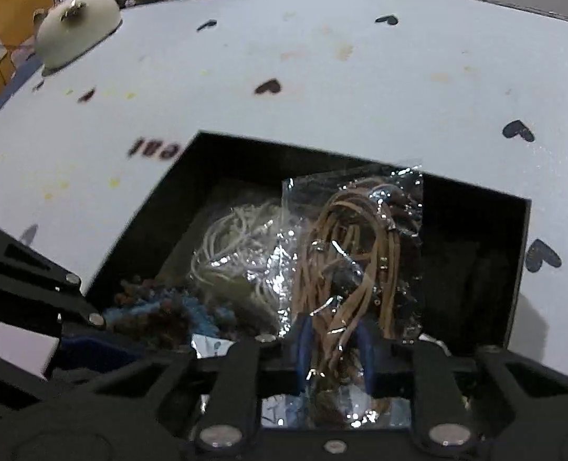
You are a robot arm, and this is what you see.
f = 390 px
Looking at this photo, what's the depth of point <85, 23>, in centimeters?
56.5 cm, roughly.

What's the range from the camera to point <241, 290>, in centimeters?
Maybe 20.7 cm.

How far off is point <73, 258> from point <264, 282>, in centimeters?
Around 20.9 cm.

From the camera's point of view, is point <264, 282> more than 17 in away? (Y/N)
N.

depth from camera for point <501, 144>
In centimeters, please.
26.3 cm, roughly.

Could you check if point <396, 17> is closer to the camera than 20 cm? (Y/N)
N.

